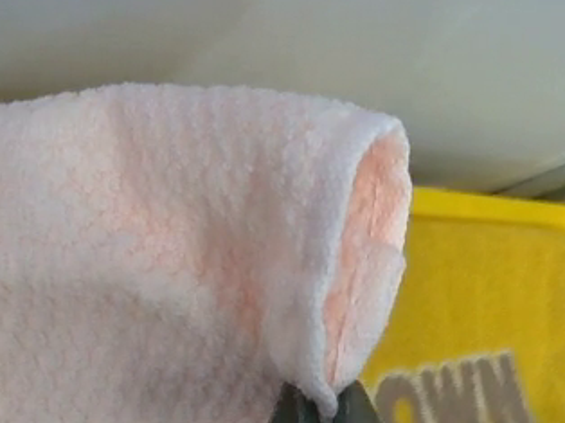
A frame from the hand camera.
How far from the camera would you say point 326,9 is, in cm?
That's 19.3 centimetres.
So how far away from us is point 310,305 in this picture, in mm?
Maybe 123 millimetres.
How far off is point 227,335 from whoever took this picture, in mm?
The depth is 143 millimetres.
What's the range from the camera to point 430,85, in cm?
25.5 centimetres or so.
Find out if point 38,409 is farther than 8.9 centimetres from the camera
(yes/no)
yes
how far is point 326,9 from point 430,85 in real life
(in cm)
Straight line: 7.5 centimetres.
